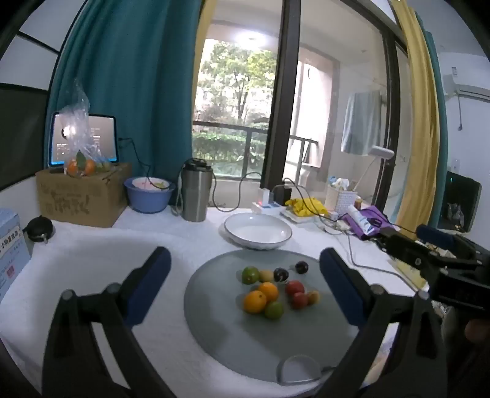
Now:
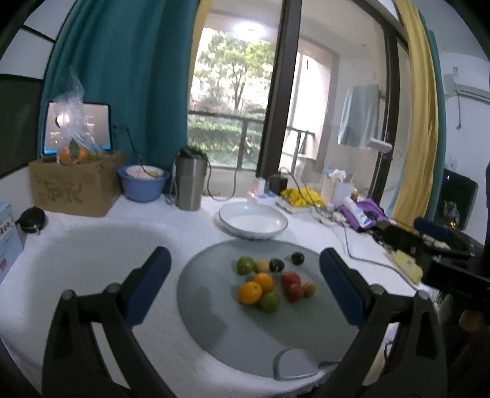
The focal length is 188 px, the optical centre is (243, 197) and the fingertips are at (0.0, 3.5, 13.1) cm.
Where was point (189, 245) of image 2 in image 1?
[195, 256]
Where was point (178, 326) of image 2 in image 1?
[184, 334]
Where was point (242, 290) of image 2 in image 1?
[247, 299]
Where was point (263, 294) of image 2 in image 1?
[268, 302]
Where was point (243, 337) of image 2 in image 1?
[248, 343]
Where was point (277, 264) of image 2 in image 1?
[281, 273]
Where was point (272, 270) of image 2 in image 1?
[276, 280]
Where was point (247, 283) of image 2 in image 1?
[252, 292]
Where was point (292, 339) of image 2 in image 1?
[296, 346]
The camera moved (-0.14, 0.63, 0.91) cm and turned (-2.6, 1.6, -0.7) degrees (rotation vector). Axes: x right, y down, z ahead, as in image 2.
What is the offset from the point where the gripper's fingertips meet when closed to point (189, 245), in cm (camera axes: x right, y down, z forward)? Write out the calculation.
Match in image 1: (195, 256)
Lens distortion: small
Corrected for the turn = (195, 256) rotated by (2.6, -1.6, 0.7) degrees = (189, 247)
Disparity in y = 247 - 245 = 2 px, too small to triangulate
Estimated depth ~ 36.0 cm
Right of the camera ~ -11.0 cm
Down from the camera ~ 9.8 cm
Offset = (right, down, depth) - fingertips = (-11.0, 9.8, 36.0) - (0.0, 3.5, 13.1) = (-11.0, 6.3, 22.9) cm
Is that point where the fingertips would close? no
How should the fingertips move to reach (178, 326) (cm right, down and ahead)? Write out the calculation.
Match in image 1: (184, 334)
Lens distortion: too large to triangulate
Estimated depth ~ 18.6 cm
Right of the camera ~ -8.3 cm
Down from the camera ~ 16.5 cm
Offset = (right, down, depth) - fingertips = (-8.3, 16.5, 18.6) - (0.0, 3.5, 13.1) = (-8.3, 13.0, 5.5) cm
Is that point where the fingertips would close? no
